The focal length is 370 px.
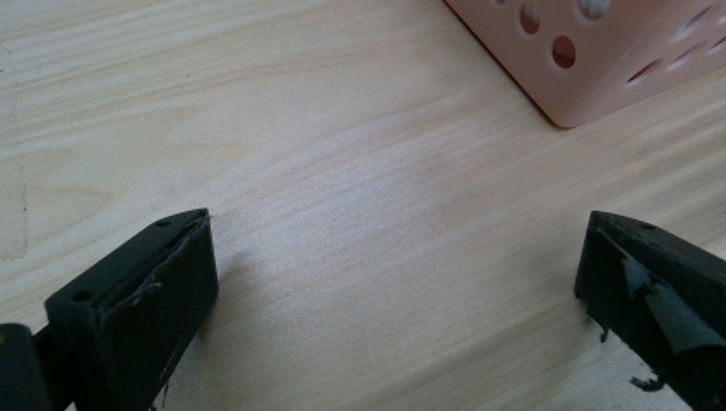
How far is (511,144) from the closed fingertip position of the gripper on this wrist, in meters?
0.046

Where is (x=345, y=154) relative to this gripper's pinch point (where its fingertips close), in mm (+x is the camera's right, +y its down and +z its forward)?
(-15, -23, 2)

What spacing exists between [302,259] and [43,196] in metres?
0.080

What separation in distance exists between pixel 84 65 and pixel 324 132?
92mm

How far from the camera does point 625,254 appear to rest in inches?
2.82

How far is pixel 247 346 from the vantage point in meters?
0.092

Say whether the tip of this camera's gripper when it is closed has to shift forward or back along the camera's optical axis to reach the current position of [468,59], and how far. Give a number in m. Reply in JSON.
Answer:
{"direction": "forward", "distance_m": 0.019}

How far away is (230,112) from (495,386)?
0.365 ft

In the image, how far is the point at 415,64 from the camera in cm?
13.1

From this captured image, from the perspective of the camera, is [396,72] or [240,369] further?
[396,72]

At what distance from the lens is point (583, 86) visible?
0.102 m

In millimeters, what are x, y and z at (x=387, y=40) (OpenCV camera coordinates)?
(9, -61, 137)

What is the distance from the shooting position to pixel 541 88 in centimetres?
11.5

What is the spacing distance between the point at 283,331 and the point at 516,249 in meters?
0.066

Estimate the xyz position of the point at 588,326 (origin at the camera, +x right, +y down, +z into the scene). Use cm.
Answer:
(5.7, 3.1, 9.4)

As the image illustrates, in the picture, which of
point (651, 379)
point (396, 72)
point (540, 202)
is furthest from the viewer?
point (396, 72)

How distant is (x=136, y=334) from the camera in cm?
6.1

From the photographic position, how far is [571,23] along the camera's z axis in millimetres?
96

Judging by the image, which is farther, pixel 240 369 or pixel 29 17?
pixel 29 17

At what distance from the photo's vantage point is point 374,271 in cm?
10.0

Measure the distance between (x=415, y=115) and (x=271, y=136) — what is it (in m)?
0.047

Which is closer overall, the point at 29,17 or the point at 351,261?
the point at 351,261

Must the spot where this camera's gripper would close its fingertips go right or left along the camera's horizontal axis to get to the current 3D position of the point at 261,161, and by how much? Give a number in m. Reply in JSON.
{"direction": "left", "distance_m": 0.041}

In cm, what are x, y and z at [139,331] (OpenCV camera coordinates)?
(-3.7, 2.1, 6.1)

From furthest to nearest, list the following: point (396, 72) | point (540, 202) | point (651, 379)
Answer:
1. point (396, 72)
2. point (540, 202)
3. point (651, 379)

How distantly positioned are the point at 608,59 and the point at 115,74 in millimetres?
153

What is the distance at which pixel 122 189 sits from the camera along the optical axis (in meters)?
0.110
